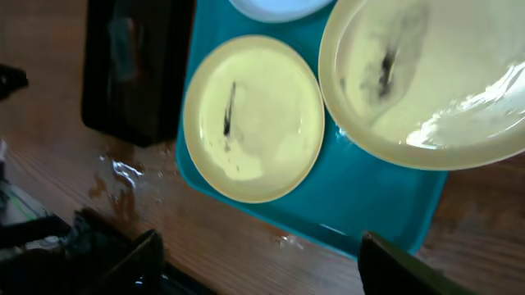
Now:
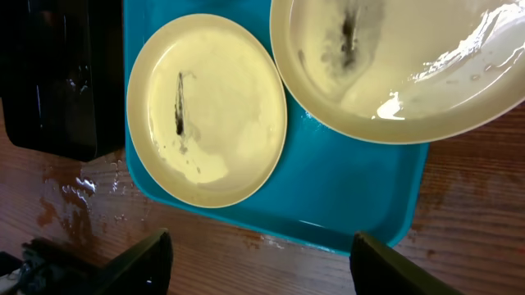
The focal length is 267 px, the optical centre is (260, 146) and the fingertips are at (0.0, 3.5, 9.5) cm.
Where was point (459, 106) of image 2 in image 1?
[480, 143]
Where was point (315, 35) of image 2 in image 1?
[357, 66]
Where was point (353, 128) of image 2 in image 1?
[381, 149]
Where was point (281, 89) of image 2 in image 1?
[321, 108]
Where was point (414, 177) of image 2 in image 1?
[431, 201]
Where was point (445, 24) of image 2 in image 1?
[475, 70]
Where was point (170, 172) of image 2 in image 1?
[212, 166]
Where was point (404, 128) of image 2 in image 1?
[427, 155]
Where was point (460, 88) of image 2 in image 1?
[482, 128]
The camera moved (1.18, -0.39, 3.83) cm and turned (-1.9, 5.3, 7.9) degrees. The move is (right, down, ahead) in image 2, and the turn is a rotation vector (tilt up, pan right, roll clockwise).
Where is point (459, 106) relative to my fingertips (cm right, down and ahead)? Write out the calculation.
Same point in image 1: (480, 143)
Lens distortion: small
Without the rotation = (480, 143) rotated by (1.9, -5.3, -7.9) degrees = (439, 108)
Shift in x = 439 - 459 = -20 px
Pixels from centre = 439 - 260 = 179 px
Depth = (focal length * move right - pixels from centre * move ahead) / shift = (267 * 1.18 - 179 * 3.83) / (-20) = (315.06 - 685.57) / (-20) = -370.51 / (-20) = 18.5 cm
Right of the camera: about 14.0 cm
Down from the camera: about -2.8 cm
From the fingertips = (right, down, depth) - fingertips = (14.0, -2.8, 18.5) - (0.0, 3.5, 9.5) = (14.0, -6.3, 9.0) cm
Is that point where the fingertips would close? no
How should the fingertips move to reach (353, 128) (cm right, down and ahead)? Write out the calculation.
Same point in image 1: (381, 149)
Lens distortion: small
Without the rotation = (381, 149) rotated by (1.9, -5.3, -7.9) degrees = (351, 126)
Shift in x = 351 - 353 = -2 px, too small to triangulate
Depth: about 20.9 cm
Right of the camera = (x - centre x) * depth / focal length = (353 - 260) * 20.9 / 267 = 7.3 cm
Down from the camera = (y - centre y) * depth / focal length = (128 - 146) * 20.9 / 267 = -1.4 cm
From the fingertips = (right, down, depth) - fingertips = (7.3, -1.4, 20.9) - (0.0, 3.5, 9.5) = (7.3, -4.9, 11.4) cm
Is that point where the fingertips would close? no
